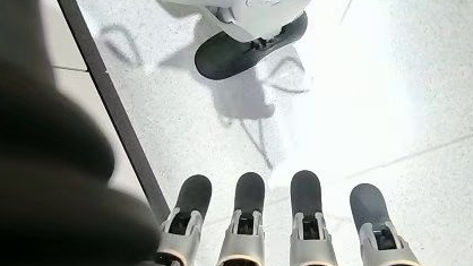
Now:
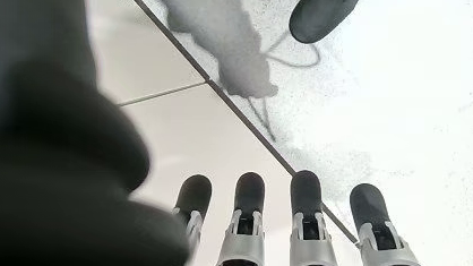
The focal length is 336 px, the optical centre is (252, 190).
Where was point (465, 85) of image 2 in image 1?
[327, 167]
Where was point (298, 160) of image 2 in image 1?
[169, 182]
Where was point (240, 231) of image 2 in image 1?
on the gripper
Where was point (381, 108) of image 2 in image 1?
[257, 161]
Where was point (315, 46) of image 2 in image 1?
[216, 84]
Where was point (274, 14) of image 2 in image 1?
[189, 40]
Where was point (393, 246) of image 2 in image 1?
on the gripper
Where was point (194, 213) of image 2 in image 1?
on the gripper
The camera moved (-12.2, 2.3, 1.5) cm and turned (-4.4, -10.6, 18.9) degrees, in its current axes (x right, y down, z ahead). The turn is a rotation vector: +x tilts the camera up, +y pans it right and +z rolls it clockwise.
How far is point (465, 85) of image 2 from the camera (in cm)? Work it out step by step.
Match in image 1: (327, 167)
Lens distortion: small
Without the rotation = (327, 167) rotated by (4.4, 10.6, -18.9) degrees = (379, 104)
Parallax in x = 379 - 465 = -86 px
Pixels from centre = 379 - 252 = 127 px
Depth = (focal length · move right - pixels from centre · move ahead) / parallax = (336 · (-12.2) - 127 · 1.5) / (-86) = (-4099.2 - 190.5) / (-86) = -4289.7 / (-86) = 49.9 cm
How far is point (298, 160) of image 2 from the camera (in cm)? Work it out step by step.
Match in image 1: (169, 182)
Lens distortion: small
Without the rotation = (169, 182) rotated by (4.4, 10.6, -18.9) degrees = (229, 174)
Parallax in x = 229 - 298 = -69 px
Pixels from centre = 229 - 252 = -23 px
Depth = (focal length · move right - pixels from centre · move ahead) / parallax = (336 · (-12.2) - (-23) · 1.5) / (-69) = (-4099.2 - (-34.5)) / (-69) = -4064.7 / (-69) = 58.9 cm
